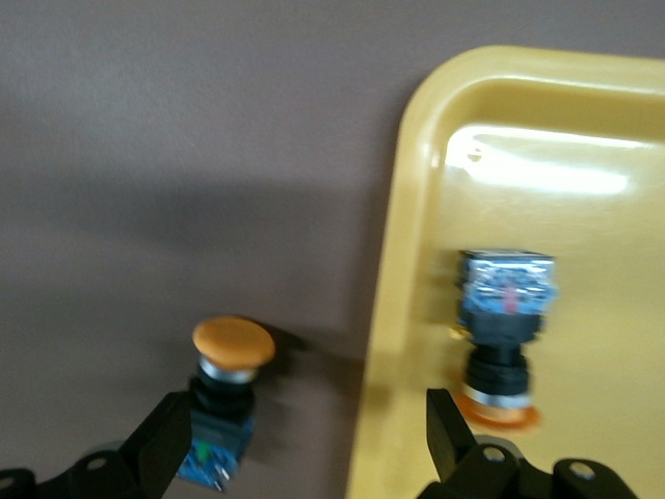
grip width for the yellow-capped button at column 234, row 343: 0.037 m
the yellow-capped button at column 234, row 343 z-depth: 0.191 m
